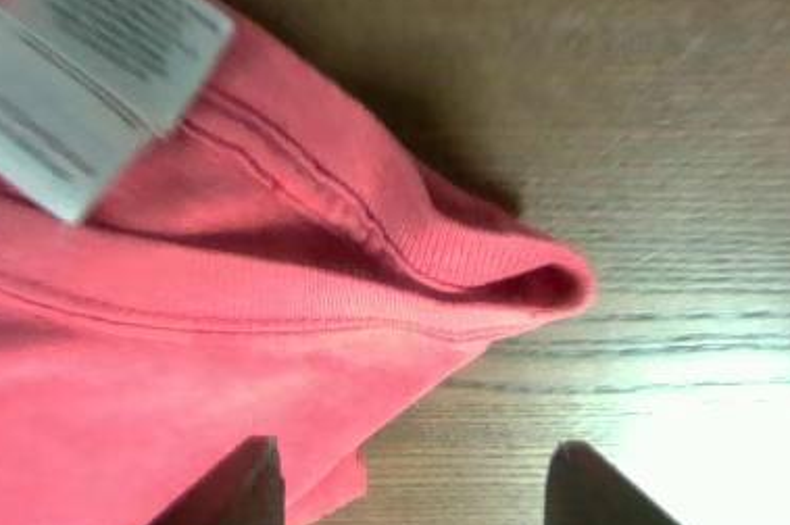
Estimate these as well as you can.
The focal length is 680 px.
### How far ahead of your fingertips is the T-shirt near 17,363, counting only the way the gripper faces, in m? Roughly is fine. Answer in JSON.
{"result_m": 0.07}

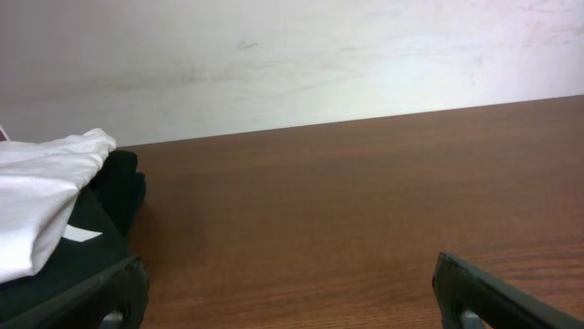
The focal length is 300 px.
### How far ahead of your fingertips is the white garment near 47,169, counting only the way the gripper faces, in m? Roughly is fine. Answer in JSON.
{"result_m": 0.20}

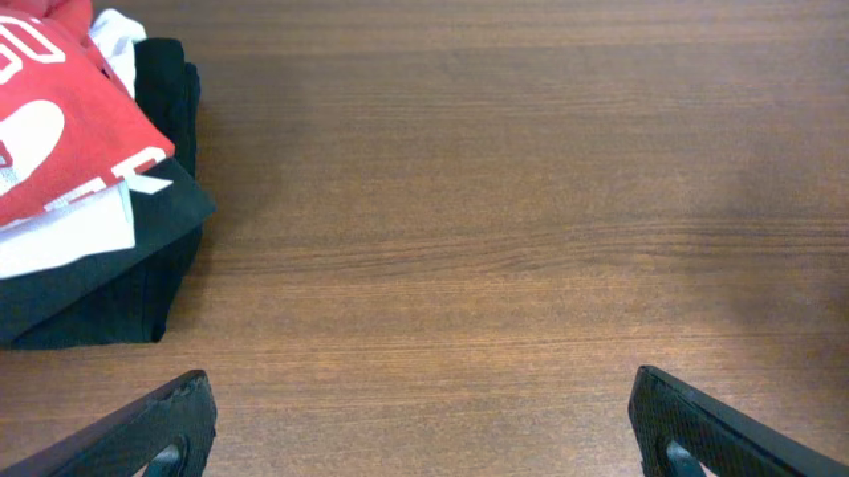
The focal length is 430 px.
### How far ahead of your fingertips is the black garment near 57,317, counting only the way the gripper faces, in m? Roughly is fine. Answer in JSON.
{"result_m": 0.17}

